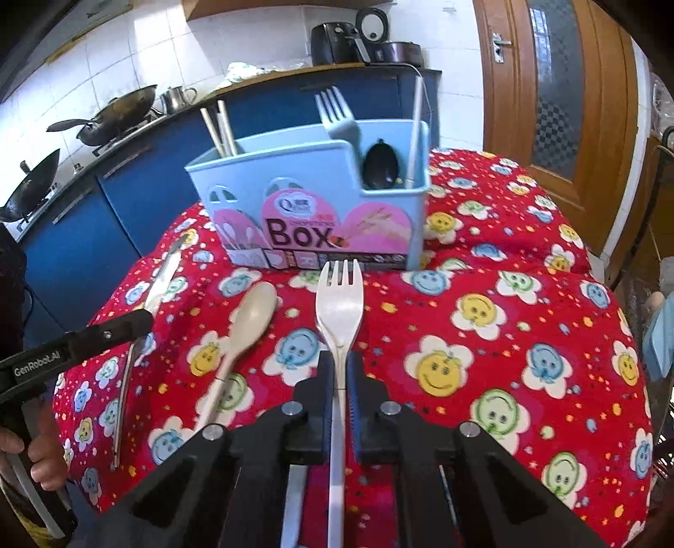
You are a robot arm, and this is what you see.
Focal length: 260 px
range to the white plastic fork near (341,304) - 14 centimetres.
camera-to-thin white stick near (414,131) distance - 16 centimetres.
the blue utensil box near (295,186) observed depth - 16 centimetres.
